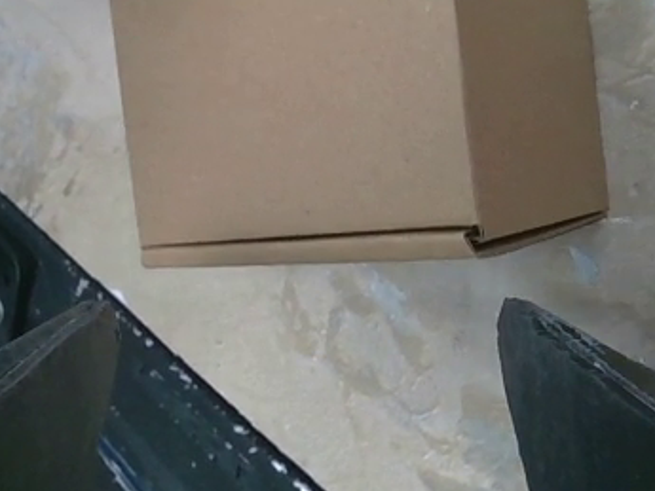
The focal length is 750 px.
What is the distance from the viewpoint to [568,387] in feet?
0.366

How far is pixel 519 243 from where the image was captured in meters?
0.142

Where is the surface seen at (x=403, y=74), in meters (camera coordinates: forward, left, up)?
(0.133, -0.014, 0.031)

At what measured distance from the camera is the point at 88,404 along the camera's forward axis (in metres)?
0.131

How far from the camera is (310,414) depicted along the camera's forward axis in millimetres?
247

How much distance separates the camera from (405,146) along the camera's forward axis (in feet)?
0.442

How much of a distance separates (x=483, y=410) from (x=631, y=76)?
0.306 ft

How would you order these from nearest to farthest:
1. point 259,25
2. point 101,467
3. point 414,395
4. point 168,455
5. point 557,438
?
point 557,438 < point 259,25 < point 414,395 < point 168,455 < point 101,467

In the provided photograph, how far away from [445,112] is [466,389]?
100mm

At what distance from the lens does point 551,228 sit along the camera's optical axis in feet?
0.500

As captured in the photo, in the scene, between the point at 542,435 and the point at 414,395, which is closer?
the point at 542,435

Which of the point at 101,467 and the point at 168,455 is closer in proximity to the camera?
the point at 168,455

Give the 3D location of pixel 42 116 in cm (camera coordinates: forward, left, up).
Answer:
(34.5, 13.3, 6.0)

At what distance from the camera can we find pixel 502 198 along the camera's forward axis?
0.134 m

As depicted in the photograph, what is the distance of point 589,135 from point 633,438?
0.304ft

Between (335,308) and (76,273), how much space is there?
0.498ft

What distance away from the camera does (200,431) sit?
0.282 meters

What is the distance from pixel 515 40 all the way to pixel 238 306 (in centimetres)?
15.4

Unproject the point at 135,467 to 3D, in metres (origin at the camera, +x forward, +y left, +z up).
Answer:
(0.310, 0.080, -0.092)

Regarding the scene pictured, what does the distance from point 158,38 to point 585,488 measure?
0.442 feet

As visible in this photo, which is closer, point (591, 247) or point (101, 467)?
point (591, 247)

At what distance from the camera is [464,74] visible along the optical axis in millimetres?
126

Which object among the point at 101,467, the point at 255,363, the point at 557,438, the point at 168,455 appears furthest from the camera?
the point at 101,467
